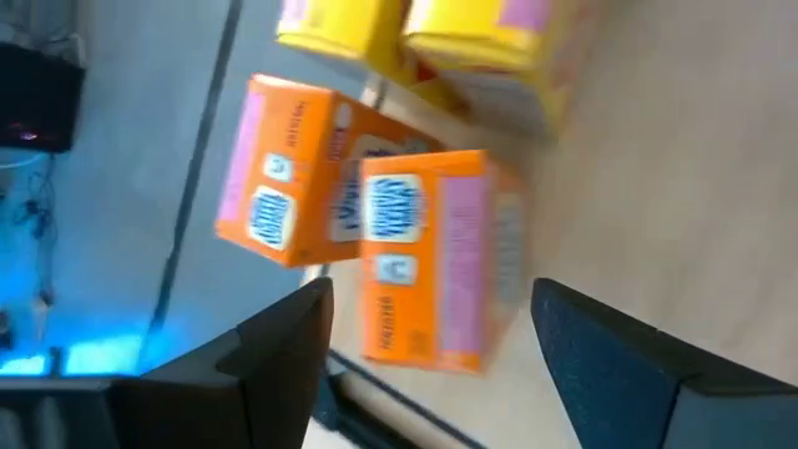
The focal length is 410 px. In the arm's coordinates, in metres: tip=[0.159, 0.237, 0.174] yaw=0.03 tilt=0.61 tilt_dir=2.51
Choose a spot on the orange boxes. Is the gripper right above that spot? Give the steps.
Orange boxes: pixel (424, 270)
Where the gripper would land: (447, 295)
Error right in the picture ≈ -0.007 m
Error up in the picture ≈ 0.006 m
Picture right, in the arm's axes = (cos(yaw), sin(yaw)) = (cos(0.03), sin(0.03)) = (1.000, 0.030)
Picture up, in the arm's axes = (-sin(yaw), cos(yaw)) = (-0.030, 1.000)
Move = error right · picture right + error up · picture up = -0.007 · (1.000, 0.030) + 0.006 · (-0.030, 1.000) = (-0.007, 0.006) m
Goal = tip + move = (0.159, 0.237) + (-0.007, 0.006) = (0.152, 0.243) m
Distance to move = √((-0.007)² + 0.006²) = 0.009 m
Lined up (within 0.02 m)? 0.009 < 0.02, so yes
